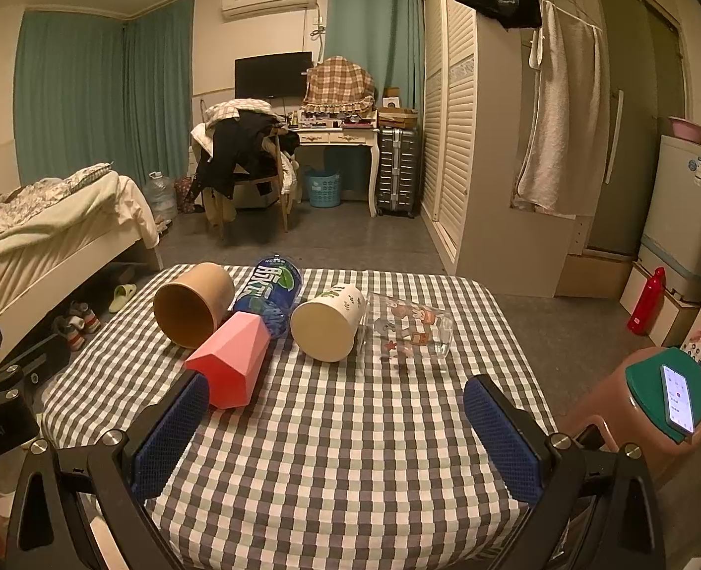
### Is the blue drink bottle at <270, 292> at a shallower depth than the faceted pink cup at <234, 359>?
No

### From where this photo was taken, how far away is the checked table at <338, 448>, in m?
0.235 metres

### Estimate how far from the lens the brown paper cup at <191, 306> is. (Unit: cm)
36.9 centimetres

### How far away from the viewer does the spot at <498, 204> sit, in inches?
46.9 inches

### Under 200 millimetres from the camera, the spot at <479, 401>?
Yes

